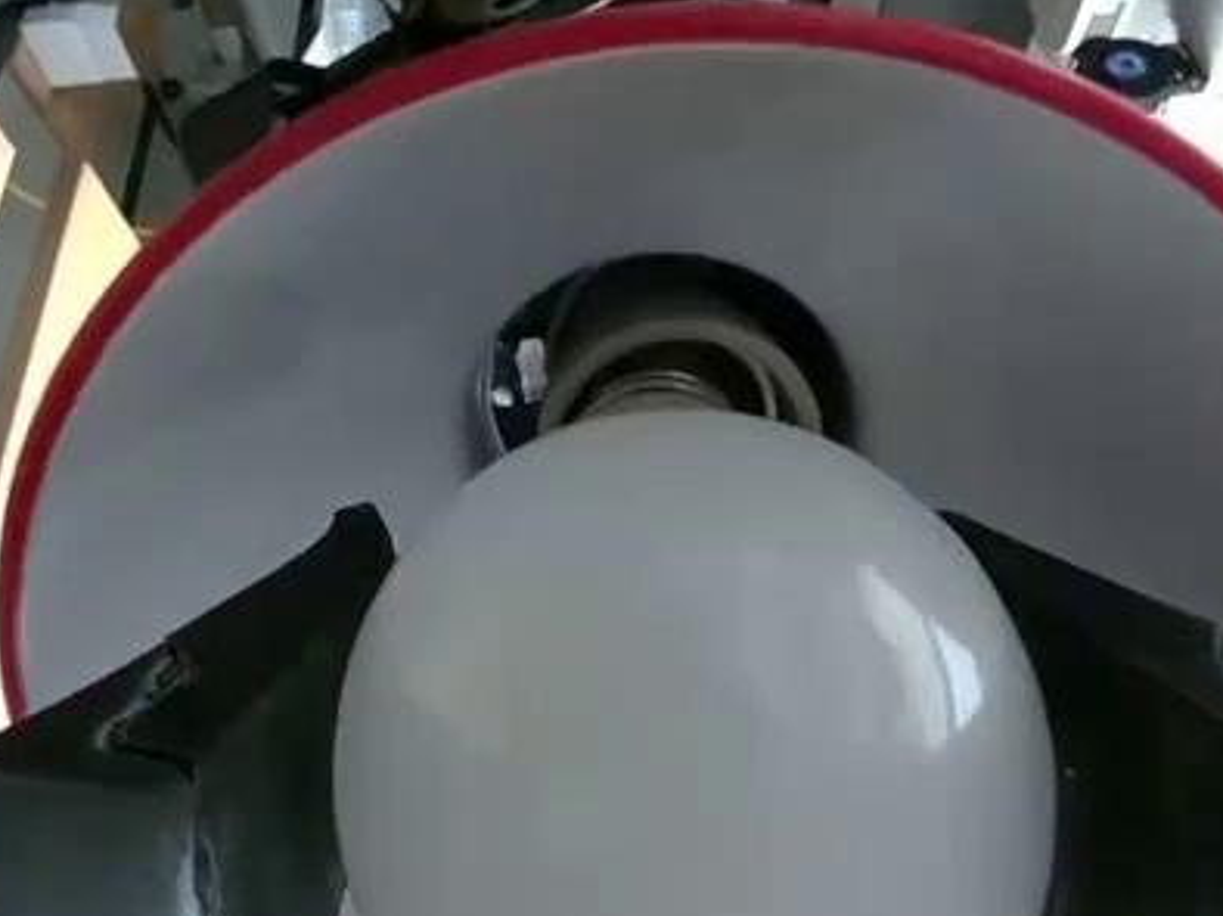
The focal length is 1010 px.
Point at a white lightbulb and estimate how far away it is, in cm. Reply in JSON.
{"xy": [690, 675], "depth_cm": 7.3}
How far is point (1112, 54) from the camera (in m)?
3.339
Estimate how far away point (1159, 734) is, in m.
0.067
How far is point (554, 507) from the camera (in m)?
0.081
